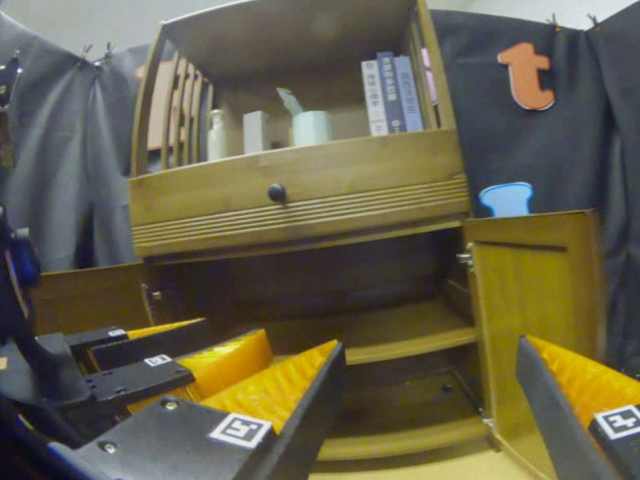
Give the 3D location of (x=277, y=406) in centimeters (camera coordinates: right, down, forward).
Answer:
(-1.9, 6.4, 10.1)

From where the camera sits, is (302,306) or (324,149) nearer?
(324,149)

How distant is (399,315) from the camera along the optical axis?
66.9 cm

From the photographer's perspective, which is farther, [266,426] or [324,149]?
[324,149]

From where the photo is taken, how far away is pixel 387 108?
0.700 metres

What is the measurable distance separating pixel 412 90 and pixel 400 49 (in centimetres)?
24.8

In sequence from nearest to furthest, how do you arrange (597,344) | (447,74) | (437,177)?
(597,344), (437,177), (447,74)

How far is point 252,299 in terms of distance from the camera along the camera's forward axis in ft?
2.682

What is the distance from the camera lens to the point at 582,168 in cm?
78.8

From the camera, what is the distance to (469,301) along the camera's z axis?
19.40 inches

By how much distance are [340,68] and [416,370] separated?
1020 millimetres

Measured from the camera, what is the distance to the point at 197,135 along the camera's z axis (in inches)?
34.23

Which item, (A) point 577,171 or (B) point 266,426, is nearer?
(B) point 266,426

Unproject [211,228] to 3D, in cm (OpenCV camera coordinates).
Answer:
(-16.7, -1.5, 48.6)

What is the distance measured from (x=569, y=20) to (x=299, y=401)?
184.9cm

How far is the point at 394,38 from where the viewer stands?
77.7 centimetres

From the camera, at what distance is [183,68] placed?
78.0 cm

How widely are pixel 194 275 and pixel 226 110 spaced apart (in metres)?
0.596

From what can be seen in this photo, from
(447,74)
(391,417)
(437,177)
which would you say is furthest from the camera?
(447,74)

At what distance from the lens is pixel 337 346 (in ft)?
0.497

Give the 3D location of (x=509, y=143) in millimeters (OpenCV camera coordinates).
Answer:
(572, -340, 859)

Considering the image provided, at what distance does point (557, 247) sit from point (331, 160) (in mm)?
337

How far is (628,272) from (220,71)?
155.0 cm
